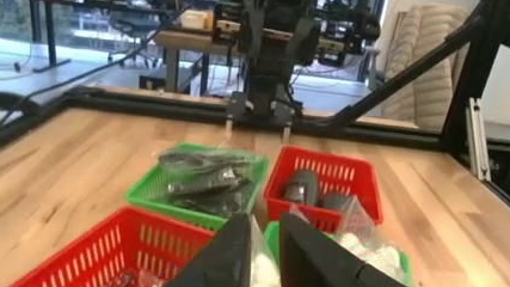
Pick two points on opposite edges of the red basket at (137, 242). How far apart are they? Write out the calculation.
Real size ≈ 13.0 cm
Opposite edges: (18, 280), (199, 228)
Size in pixels = √((199 − 18)² + (280 − 228)²) = 188 px
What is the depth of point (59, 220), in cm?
40.2
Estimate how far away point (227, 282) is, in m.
0.065
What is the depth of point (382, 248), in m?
0.293
